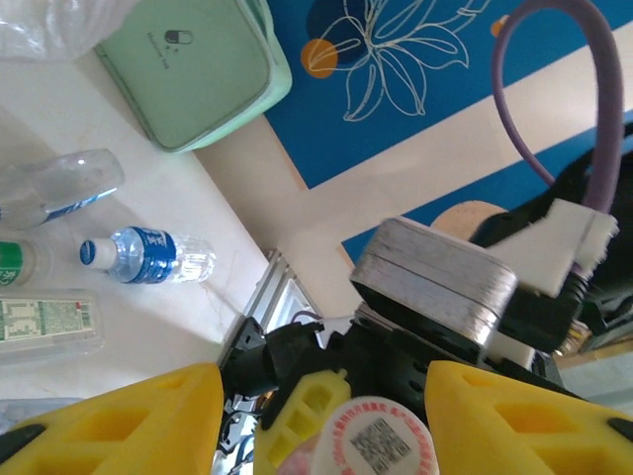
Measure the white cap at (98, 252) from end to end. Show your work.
True size ~ 2.9 cm
Endpoints: (98, 238), (98, 268)
Apparent size = 268 - 238 = 30 px
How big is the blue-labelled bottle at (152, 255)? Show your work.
True size ~ 16.0 cm
Endpoints: (80, 252), (214, 258)
Apparent size = sqrt((214 - 80)**2 + (258 - 252)**2) = 134 px
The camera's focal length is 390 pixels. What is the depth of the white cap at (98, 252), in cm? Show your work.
Depth = focal length * true size / apparent size = 390 * 2.9 / 30 = 37.7 cm
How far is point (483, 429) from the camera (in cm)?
6.3
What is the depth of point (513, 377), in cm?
14.8
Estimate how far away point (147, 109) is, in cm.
56.8
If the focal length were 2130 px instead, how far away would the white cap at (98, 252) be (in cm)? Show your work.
Depth = focal length * true size / apparent size = 2130 * 2.9 / 30 = 205.9 cm
